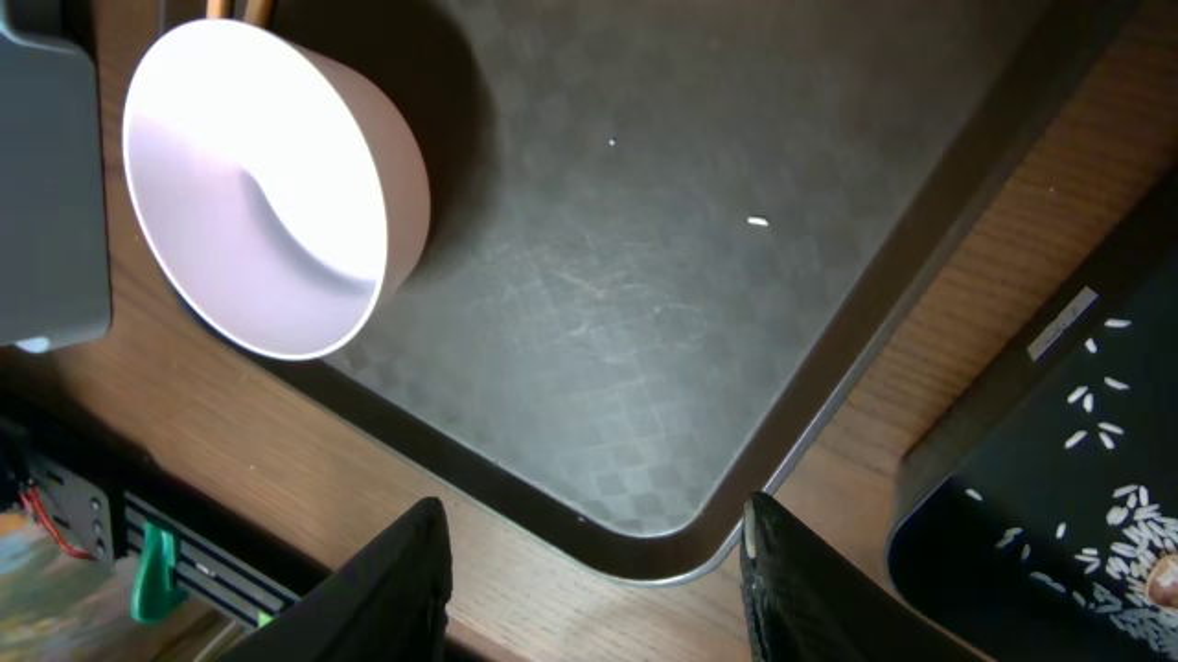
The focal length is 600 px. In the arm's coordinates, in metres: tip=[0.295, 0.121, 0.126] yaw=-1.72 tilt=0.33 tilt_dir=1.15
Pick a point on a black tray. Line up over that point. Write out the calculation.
Black tray: at (612, 357)
Where the gripper would land: (704, 304)
Error right in the image ≈ -0.034 m
Error up in the image ≈ -0.026 m
Image right, in the arm's axes = (cos(yaw), sin(yaw)) = (cos(-1.72), sin(-1.72)) = (-0.149, -0.989)
Image up, in the arm's axes = (-sin(yaw), cos(yaw)) = (0.989, -0.149)
Move = error right × image right + error up × image up = -0.034 × (-0.149, -0.989) + (-0.026) × (0.989, -0.149) = (-0.021, 0.038) m
New position = tip + move = (0.295, 0.121) + (-0.021, 0.038) = (0.274, 0.159) m
Length of the move = √((-0.021)² + 0.038²) = 0.043 m
Lined up before moving (within 0.02 m)? 0.043 ≥ 0.02, so no
